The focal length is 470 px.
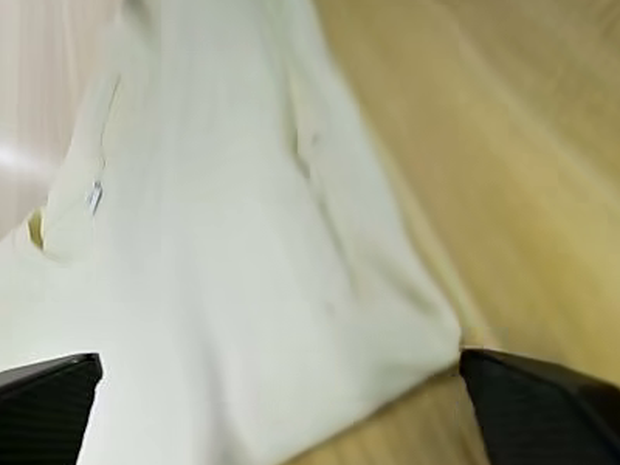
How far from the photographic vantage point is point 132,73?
254mm

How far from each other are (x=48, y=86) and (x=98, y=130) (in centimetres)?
12.3

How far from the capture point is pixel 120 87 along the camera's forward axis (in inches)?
10.28

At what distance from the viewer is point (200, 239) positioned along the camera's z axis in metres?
0.180

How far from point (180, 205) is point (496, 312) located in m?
0.134

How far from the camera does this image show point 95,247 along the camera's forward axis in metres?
0.240

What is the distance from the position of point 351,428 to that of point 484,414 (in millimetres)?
43

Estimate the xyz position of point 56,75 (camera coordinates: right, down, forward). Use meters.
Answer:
(-0.182, -0.111, 0.343)

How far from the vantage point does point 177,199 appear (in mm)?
197

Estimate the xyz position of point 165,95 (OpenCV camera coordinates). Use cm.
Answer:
(-6.8, -6.3, 22.6)

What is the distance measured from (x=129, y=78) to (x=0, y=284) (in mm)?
184

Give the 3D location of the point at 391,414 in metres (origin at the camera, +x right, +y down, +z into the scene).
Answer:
(0.020, 0.044, 0.111)

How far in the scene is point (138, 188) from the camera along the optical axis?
0.225 meters

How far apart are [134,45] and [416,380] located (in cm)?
23.0

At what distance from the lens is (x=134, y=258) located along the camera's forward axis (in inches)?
8.31

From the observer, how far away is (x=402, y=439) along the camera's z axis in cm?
10.8

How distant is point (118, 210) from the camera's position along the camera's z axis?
0.766ft

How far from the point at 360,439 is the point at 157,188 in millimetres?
146
